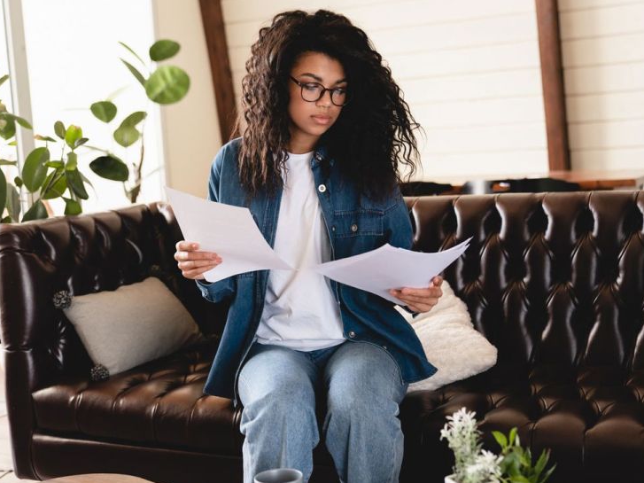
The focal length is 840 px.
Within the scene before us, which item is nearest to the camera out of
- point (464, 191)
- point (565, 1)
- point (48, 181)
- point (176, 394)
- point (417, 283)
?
point (417, 283)

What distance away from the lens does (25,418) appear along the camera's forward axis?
99.6 inches

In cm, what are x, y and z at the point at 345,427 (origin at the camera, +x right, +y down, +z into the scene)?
(5, 41, 185)

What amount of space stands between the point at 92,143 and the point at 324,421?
3.41m

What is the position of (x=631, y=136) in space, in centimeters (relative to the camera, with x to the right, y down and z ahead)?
(178, -60, 489)

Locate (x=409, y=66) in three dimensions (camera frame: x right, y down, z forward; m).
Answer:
(0.55, -1.10, 5.29)

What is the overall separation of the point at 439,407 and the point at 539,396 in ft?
0.85

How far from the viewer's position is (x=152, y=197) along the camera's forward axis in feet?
17.3

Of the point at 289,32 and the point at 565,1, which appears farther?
the point at 565,1

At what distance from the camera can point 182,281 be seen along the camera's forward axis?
2.96 m

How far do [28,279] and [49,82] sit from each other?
230cm

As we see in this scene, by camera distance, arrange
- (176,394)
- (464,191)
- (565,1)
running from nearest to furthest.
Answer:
1. (176,394)
2. (464,191)
3. (565,1)

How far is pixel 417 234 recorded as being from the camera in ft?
8.82

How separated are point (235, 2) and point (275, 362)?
13.4 ft

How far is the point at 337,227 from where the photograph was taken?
2102mm

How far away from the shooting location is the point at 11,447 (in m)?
2.56

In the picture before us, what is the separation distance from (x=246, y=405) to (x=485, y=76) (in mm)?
3650

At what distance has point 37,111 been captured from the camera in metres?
4.43

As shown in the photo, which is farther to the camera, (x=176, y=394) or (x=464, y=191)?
(x=464, y=191)

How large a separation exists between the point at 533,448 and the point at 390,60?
3724 millimetres

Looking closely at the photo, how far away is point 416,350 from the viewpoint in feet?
6.84

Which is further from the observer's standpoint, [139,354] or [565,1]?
[565,1]

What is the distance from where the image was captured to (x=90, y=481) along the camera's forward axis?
1.70m
